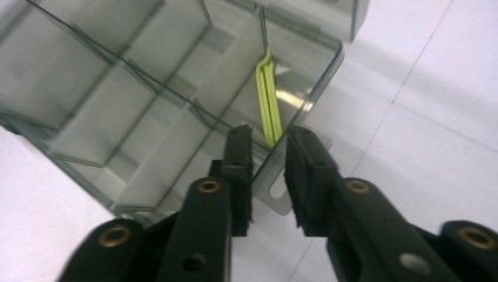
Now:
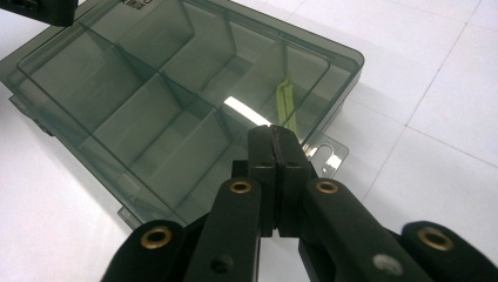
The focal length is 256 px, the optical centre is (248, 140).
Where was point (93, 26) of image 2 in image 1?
[41, 2]
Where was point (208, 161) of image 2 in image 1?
[189, 152]
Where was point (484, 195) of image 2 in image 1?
[465, 173]
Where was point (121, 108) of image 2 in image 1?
[87, 105]
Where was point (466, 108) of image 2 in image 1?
[457, 80]
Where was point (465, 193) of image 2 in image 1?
[447, 171]
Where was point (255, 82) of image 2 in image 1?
[231, 65]
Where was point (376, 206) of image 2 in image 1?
hidden
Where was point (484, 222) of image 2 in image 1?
[462, 200]
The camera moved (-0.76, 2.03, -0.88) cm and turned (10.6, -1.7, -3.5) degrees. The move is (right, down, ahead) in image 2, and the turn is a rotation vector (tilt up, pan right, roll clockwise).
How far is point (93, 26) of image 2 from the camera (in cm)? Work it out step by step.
In image 1: (41, 2)
Lens distortion: small
With the camera's turn undone = (41, 2) rotated by (-10.6, 1.7, 3.5) degrees = (75, 50)
Parallax in y = 50 - 26 = 24 px
Pixels from centre = 50 - 140 = -90 px
Depth = (focal length * move down - pixels from centre * move ahead) / parallax = (256 * 2.03 - (-90) * (-0.88)) / 24 = (519.68 - 79.2) / 24 = 440.48 / 24 = 18.4 cm
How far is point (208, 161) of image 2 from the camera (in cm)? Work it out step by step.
In image 1: (189, 152)
Lens distortion: small
With the camera's turn undone = (189, 152) rotated by (-10.6, 1.7, 3.5) degrees = (193, 197)
Parallax in y = 197 - 161 = 36 px
Pixels from centre = 197 - 140 = 57 px
Depth = (focal length * move down - pixels from centre * move ahead) / parallax = (256 * 2.03 - 57 * (-0.88)) / 36 = (519.68 - (-50.16)) / 36 = 569.84 / 36 = 15.8 cm
